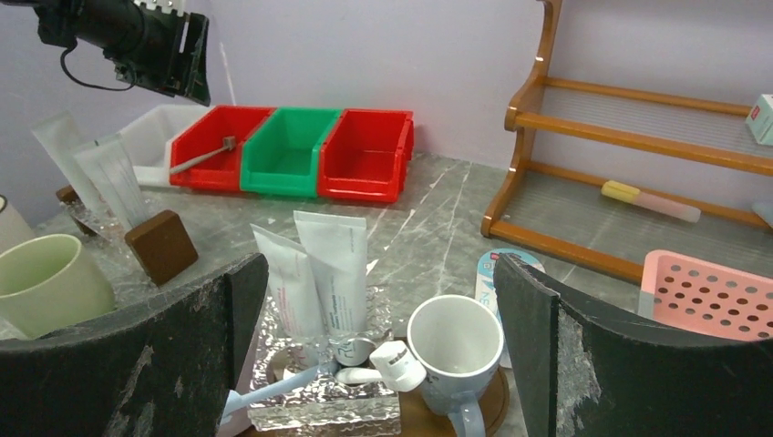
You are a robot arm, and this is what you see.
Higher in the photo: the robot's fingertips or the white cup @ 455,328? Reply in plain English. The robot's fingertips are higher in the photo.
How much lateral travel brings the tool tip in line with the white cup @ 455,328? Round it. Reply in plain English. Measured left/right from the fingertips, the white cup @ 455,328 sits 6 cm to the right.
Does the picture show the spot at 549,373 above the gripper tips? No.
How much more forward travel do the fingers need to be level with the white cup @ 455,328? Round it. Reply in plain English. Along the gripper's pointing direction, the white cup @ 455,328 lies ahead of the fingertips by 6 cm.
